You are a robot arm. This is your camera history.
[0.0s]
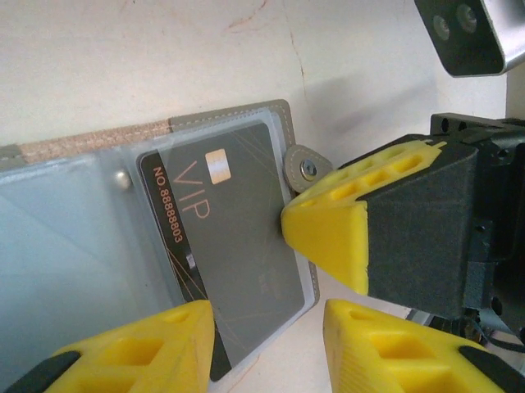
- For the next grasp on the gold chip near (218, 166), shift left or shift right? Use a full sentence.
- With the gripper as reference, the gold chip near (218, 166) sits to the left.
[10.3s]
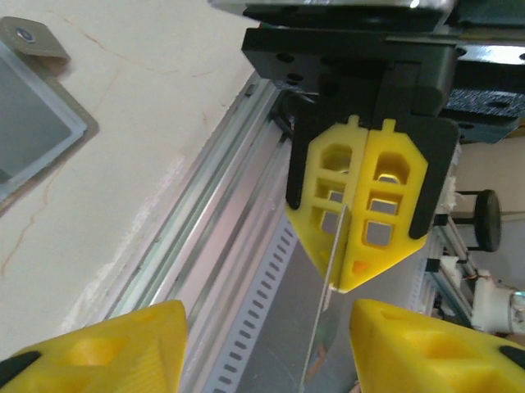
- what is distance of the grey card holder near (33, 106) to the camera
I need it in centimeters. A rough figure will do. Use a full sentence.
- The photo places the grey card holder near (33, 106) at a depth of 20 centimetres.
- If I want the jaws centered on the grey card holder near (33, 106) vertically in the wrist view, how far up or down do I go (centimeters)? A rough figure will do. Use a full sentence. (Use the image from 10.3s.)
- On the wrist cam picture, the grey card holder near (33, 106) is away from where the fingers aim, vertically, by 4 centimetres up.
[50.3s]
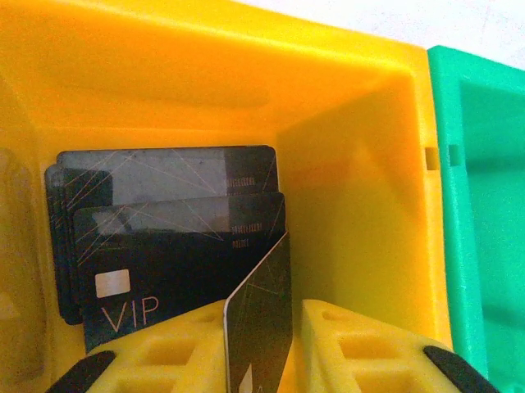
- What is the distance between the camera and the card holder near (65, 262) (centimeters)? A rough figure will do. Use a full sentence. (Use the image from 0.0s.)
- In camera coordinates, the card holder near (65, 262) has a depth of 9 centimetres.
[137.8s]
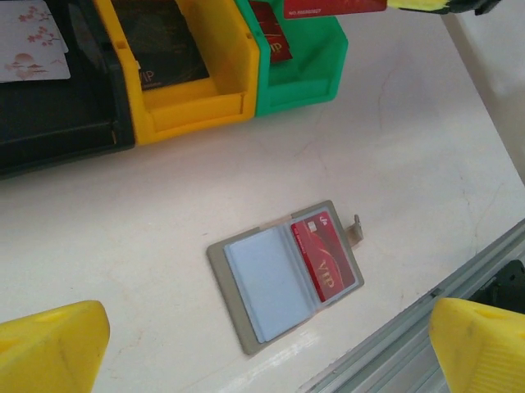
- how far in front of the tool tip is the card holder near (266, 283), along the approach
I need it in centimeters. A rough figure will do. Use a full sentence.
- Counting only the direction the gripper points, the card holder near (266, 283) is ahead of the jaw tips by 17 centimetres.
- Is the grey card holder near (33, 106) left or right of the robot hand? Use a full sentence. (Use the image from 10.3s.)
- Relative to my fingers, the grey card holder near (33, 106) is on my left.
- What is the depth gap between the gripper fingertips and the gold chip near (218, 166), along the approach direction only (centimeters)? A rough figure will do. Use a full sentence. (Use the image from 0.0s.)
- The fingertips would draw level with the gold chip near (218, 166) after a forward move of 4 centimetres.
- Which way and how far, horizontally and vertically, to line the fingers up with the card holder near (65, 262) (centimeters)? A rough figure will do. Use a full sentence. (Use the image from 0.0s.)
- The gripper is lined up with the card holder near (65, 262) once it moves 6 centimetres left and 1 centimetre up.
